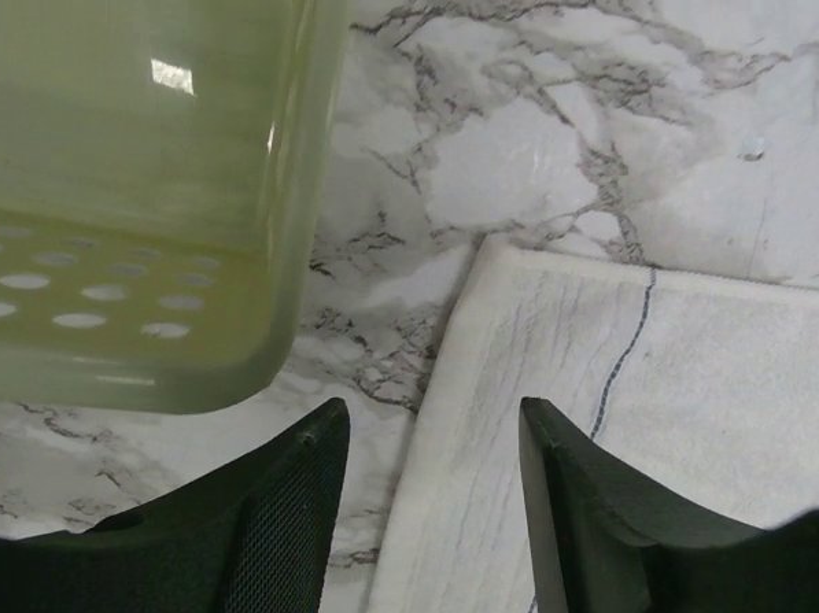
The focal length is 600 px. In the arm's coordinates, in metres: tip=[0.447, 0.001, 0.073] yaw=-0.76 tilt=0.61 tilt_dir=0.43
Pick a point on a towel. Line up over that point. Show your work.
Towel: pixel (789, 398)
Spot straight below the gripper: (396, 339)
Gap right in the picture ≈ 0.169 m
Gap up in the picture ≈ -0.040 m
Picture right, in the arm's axes = (cos(yaw), sin(yaw)) = (cos(-0.76), sin(-0.76)) = (0.725, -0.689)
Picture up, in the arm's axes = (-sin(yaw), cos(yaw)) = (0.689, 0.725)
Move = gap right * picture right + gap up * picture up = 0.169 * (0.725, -0.689) + (-0.040) * (0.689, 0.725) = (0.095, -0.145) m
Goal = tip + move = (0.447, 0.001) + (0.095, -0.145) = (0.542, -0.144) m
Distance to move = sqrt(0.095^2 + (-0.145)^2) = 0.173 m
Lined up to begin with (within 0.02 m)? 0.173 >= 0.02, so no
